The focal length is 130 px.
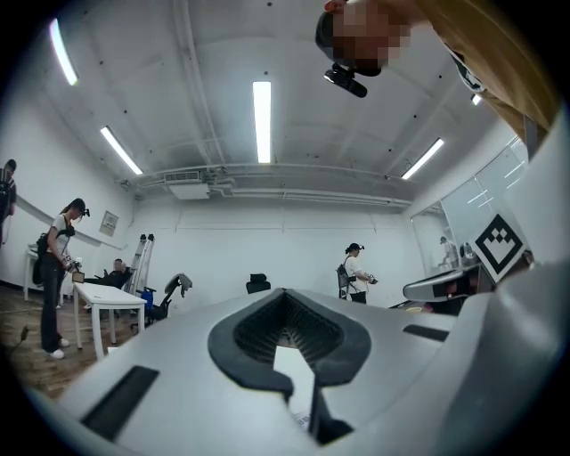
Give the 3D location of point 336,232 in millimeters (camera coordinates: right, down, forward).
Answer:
(1274, 172, 3170)

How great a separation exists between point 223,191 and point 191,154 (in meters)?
1.106

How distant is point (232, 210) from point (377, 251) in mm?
3812

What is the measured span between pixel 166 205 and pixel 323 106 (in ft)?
14.348

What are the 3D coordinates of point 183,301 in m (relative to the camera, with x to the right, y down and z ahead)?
(-2.074, 1.584, 2.169)

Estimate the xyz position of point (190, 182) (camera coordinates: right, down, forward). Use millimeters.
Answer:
(-1986, -906, 2425)

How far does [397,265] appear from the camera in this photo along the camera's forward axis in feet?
9.744

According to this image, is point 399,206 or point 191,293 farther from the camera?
point 399,206

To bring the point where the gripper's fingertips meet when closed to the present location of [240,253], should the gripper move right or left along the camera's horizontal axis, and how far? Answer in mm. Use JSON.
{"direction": "left", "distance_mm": 927}

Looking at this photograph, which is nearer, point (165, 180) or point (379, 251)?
point (165, 180)

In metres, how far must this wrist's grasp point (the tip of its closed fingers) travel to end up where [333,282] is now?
3.039

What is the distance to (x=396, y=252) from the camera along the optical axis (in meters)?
3.126

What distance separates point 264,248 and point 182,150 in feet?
9.206

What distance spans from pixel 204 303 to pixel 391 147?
570.3cm

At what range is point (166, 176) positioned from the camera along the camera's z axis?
222.4 centimetres

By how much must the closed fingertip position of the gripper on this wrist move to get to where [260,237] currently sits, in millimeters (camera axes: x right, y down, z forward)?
(-534, 219, 2811)

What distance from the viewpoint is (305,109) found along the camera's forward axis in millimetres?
2004

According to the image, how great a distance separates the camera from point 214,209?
120.25 inches

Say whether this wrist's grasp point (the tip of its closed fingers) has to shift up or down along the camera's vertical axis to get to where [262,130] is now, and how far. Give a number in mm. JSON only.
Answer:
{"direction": "up", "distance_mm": 1296}

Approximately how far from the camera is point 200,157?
2.508 meters

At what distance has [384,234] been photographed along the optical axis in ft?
10.830

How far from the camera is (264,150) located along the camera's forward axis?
6.064 feet

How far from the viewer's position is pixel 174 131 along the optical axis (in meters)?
1.779

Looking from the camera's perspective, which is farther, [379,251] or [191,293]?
[379,251]

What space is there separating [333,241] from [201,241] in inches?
119.35
